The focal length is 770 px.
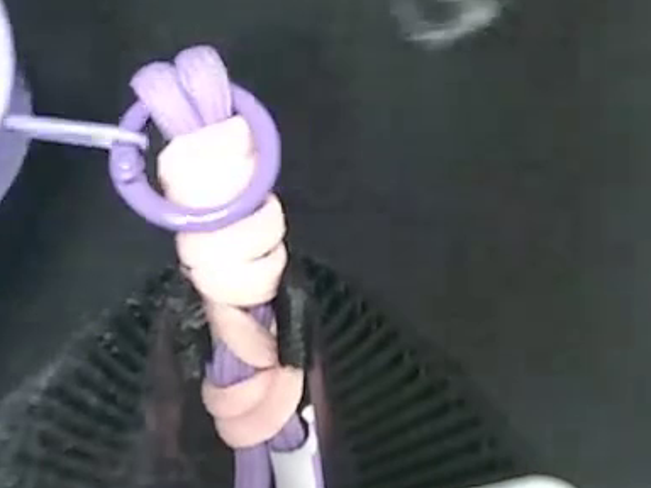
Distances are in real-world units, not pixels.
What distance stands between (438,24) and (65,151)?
0.084m

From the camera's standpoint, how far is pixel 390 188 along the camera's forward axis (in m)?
0.172

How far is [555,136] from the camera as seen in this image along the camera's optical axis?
0.186m

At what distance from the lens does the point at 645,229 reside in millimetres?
204

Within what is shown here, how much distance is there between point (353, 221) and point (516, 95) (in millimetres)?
49

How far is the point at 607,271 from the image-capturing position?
203mm

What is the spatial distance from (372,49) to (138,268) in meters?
0.067

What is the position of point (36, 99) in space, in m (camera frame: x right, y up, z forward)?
(-0.054, 0.027, 0.140)

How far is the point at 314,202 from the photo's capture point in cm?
16.6

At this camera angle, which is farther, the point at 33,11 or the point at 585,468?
the point at 585,468

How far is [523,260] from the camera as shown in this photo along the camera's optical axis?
0.191m

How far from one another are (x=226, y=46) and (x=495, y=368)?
0.342ft

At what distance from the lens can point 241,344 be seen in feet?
0.438

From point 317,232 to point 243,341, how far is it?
0.137 feet

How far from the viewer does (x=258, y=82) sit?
15.5cm

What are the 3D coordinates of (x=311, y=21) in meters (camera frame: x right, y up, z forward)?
(-0.003, 0.046, 0.156)

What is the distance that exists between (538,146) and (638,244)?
0.043m

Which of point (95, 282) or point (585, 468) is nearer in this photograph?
point (95, 282)

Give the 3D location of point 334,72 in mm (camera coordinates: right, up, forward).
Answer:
(2, 36, 160)

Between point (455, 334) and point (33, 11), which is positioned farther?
point (455, 334)

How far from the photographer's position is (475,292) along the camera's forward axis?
18.8 centimetres
